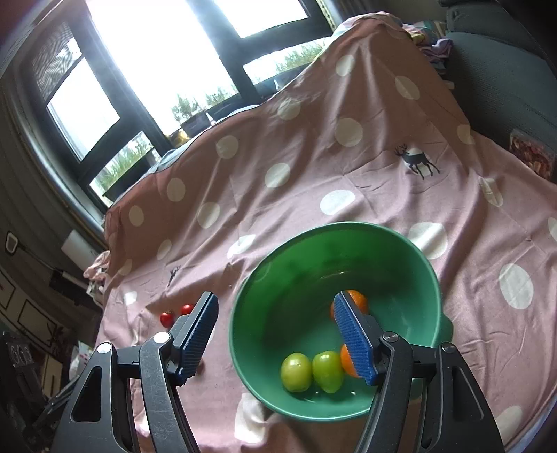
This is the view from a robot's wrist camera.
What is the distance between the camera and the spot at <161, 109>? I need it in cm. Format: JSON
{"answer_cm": 96.5}
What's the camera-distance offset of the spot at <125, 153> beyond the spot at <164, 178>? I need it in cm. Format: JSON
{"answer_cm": 46.4}
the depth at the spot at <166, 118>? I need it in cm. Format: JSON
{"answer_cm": 101.2}
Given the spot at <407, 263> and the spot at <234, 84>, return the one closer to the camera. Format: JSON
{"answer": "spot at <407, 263>"}
